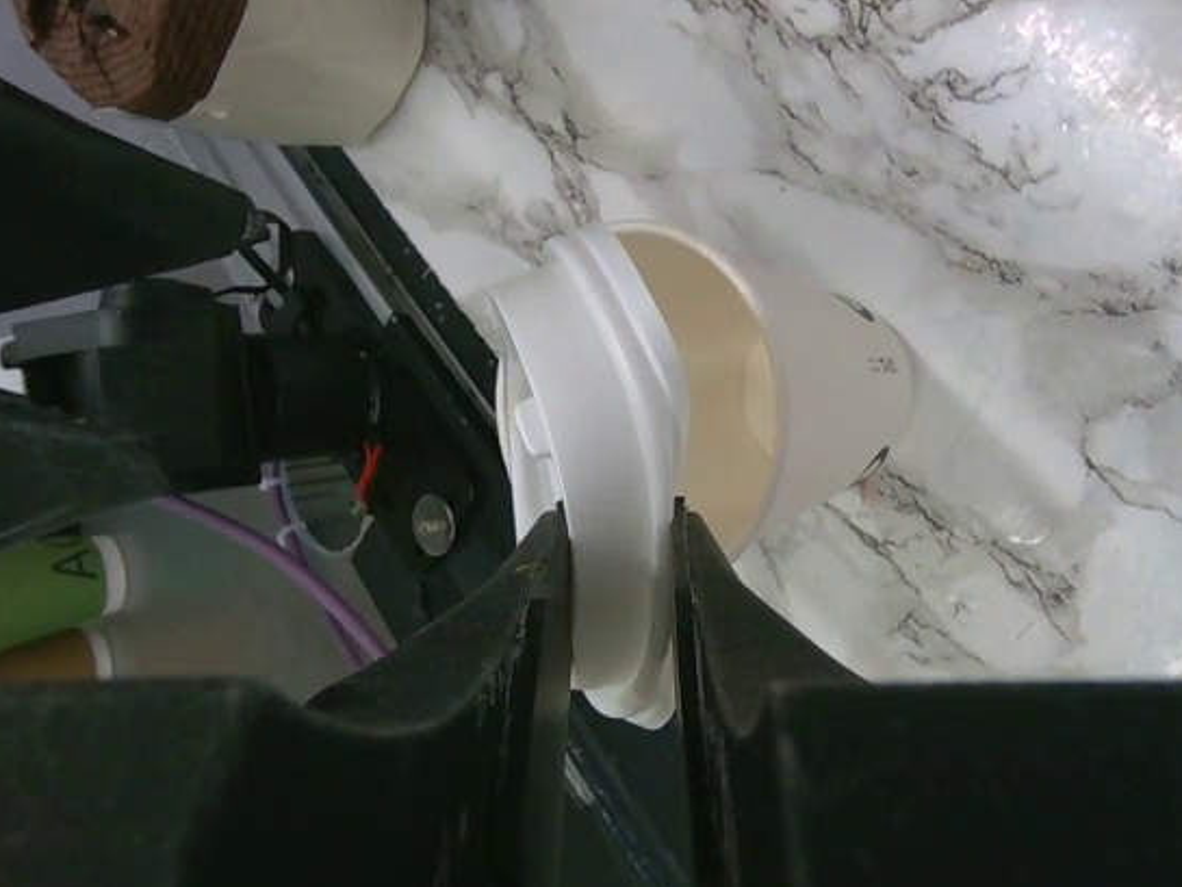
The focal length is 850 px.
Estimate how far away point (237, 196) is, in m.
0.206
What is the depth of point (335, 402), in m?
0.404
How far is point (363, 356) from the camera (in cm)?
42.3
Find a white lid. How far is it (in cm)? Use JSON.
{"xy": [591, 391], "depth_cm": 12.8}
